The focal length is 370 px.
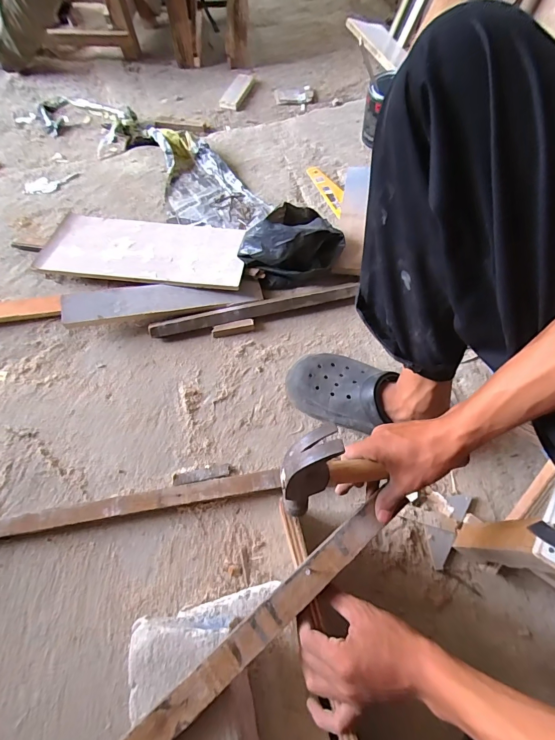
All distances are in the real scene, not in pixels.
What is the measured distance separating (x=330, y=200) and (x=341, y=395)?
0.509m

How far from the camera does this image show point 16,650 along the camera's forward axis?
1.641 ft

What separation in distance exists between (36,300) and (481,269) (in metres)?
0.720

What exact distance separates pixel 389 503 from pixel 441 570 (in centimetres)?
24.1

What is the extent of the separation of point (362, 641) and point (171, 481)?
1.166 ft

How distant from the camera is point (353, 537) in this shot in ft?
1.330

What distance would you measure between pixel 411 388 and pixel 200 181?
2.235 ft

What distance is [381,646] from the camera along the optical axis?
0.345 meters

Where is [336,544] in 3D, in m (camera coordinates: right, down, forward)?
(0.064, 0.188, 0.402)

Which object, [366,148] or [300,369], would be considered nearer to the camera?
[300,369]

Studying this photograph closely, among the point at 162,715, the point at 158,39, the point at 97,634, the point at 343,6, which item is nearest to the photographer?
the point at 162,715

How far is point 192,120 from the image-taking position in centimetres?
97.2

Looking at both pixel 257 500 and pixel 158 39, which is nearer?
pixel 257 500

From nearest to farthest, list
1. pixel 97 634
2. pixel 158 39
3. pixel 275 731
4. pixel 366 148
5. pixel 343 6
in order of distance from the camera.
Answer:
pixel 275 731 < pixel 97 634 < pixel 366 148 < pixel 158 39 < pixel 343 6

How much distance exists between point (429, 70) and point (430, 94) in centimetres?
1.6

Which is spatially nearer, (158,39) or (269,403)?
(269,403)

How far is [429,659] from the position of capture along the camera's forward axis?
0.324m

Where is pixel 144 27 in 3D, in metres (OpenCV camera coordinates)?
(-0.413, -1.064, 1.162)

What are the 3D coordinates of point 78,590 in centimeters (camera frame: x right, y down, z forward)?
(-28.2, 31.2, 53.0)

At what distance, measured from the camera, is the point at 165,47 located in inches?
43.90

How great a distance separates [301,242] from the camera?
66.2cm

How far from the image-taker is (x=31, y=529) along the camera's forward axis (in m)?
0.540

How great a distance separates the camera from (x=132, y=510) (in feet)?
1.825
